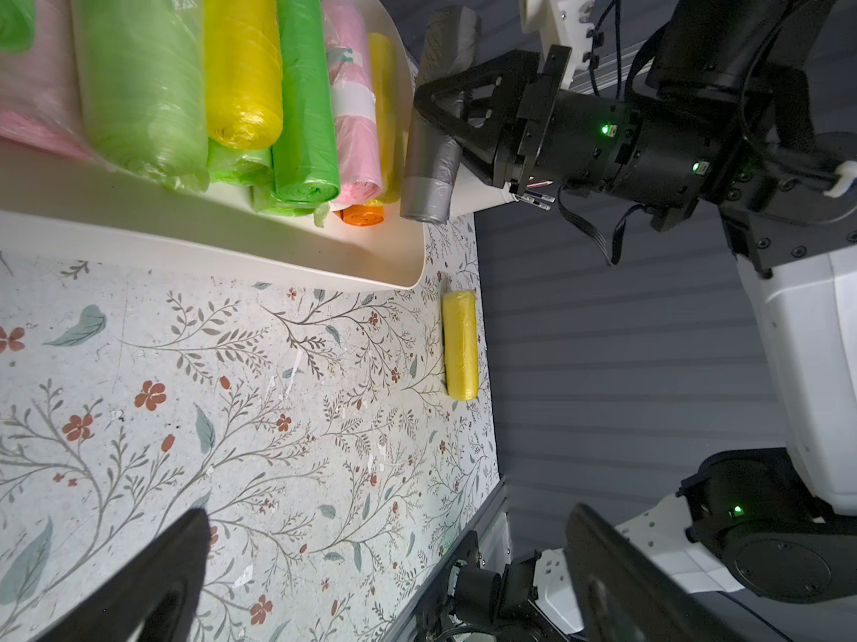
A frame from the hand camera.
Looking through the camera, the grey roll seen at column 455, row 23 is about 0.254 m away.
The lateral and vertical move bringing the gripper in line with the green roll seen at column 136, row 38 is 0.098 m left and 0.117 m up.
Getting the TCP in line with the grey roll seen at column 455, row 23 takes 0.050 m right and 0.149 m up.
Along the tool axis, the green roll seen at column 136, row 38 sits beyond the tool tip by 0.113 m.
